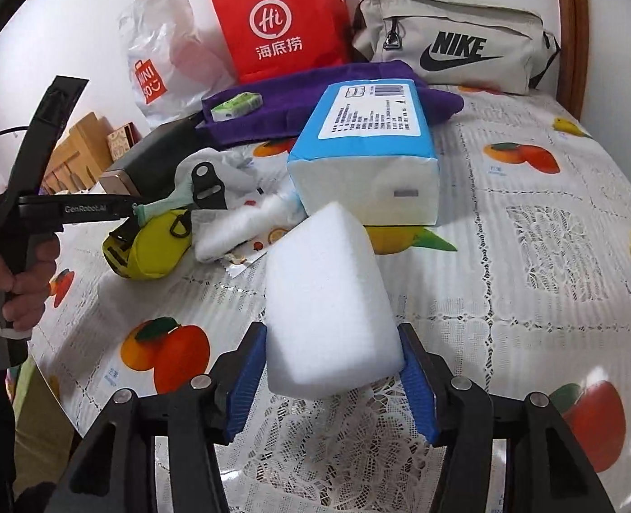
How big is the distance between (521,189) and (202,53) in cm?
59.8

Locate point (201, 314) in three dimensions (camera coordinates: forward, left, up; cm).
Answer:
(16.7, 7.4, -3.7)

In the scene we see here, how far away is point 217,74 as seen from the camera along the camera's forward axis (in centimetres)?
47.0

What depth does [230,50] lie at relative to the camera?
0.43 m

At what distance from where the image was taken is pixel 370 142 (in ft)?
0.49

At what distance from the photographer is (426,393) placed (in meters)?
0.07

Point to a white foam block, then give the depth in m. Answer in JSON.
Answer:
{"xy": [330, 297], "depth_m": 0.104}

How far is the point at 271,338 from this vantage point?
0.365 ft

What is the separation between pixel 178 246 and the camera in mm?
200

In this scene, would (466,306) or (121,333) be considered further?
(121,333)

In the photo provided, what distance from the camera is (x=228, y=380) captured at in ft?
0.25

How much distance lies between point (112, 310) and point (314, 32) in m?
0.50

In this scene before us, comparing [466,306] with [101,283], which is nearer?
[466,306]

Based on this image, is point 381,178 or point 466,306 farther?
point 381,178

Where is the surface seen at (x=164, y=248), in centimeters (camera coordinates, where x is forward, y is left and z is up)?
(19.1, 11.6, 0.6)

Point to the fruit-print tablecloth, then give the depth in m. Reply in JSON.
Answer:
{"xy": [551, 244], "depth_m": 0.136}

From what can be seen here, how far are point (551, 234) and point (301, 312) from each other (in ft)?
0.57

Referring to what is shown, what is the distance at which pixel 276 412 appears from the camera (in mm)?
117

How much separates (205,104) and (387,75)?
1.000ft

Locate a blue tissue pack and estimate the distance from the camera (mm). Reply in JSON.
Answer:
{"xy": [367, 141], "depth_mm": 150}
